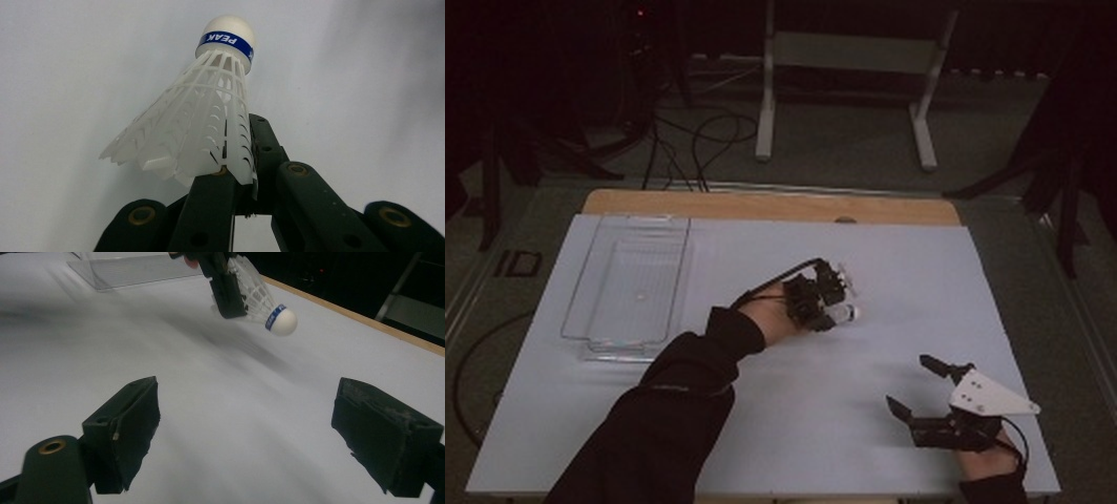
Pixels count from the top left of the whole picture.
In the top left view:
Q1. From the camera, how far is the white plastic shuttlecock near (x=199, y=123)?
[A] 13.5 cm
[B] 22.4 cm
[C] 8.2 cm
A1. [C]

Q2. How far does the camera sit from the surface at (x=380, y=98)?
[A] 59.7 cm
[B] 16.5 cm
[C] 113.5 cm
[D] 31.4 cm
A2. [B]

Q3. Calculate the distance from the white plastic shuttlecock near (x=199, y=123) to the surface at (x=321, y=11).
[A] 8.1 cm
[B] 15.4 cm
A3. [B]

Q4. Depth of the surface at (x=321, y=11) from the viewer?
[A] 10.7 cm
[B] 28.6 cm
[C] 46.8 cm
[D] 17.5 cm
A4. [D]

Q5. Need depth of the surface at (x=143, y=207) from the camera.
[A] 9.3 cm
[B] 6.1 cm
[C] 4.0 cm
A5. [B]

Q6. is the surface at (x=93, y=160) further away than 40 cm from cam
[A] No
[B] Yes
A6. [A]

